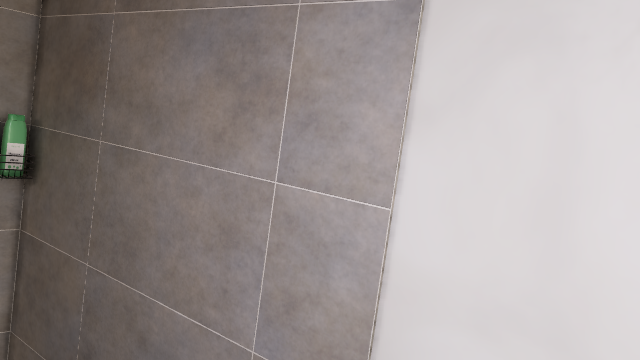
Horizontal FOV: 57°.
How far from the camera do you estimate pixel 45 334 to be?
2.066 meters

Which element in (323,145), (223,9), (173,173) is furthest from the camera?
(173,173)

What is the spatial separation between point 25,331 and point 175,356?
942 mm

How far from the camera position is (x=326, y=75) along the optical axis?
4.066ft

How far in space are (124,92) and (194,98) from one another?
34.9cm

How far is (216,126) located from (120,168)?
1.516 feet

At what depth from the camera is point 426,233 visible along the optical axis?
108.0 cm

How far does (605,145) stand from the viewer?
88.2cm

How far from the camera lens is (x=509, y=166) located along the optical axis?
979 millimetres

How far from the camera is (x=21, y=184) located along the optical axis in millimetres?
2206

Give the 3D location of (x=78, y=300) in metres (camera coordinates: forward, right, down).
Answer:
(1.917, -0.792, 0.395)

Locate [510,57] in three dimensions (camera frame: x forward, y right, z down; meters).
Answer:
(0.983, 0.320, -0.206)

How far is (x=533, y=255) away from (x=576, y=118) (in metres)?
0.228

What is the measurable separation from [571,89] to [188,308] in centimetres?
107.3

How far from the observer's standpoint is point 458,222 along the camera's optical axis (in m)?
1.038

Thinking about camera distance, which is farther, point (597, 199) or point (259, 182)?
point (259, 182)

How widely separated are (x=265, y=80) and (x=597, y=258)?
2.644ft

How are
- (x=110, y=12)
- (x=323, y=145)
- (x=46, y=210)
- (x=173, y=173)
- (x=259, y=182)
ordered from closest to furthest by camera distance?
1. (x=323, y=145)
2. (x=259, y=182)
3. (x=173, y=173)
4. (x=110, y=12)
5. (x=46, y=210)

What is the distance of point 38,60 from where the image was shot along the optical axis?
216.4 cm

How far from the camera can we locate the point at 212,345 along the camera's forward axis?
1462 millimetres

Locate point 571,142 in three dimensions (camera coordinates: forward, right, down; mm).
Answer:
(914, 393, -59)

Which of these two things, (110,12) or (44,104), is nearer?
(110,12)
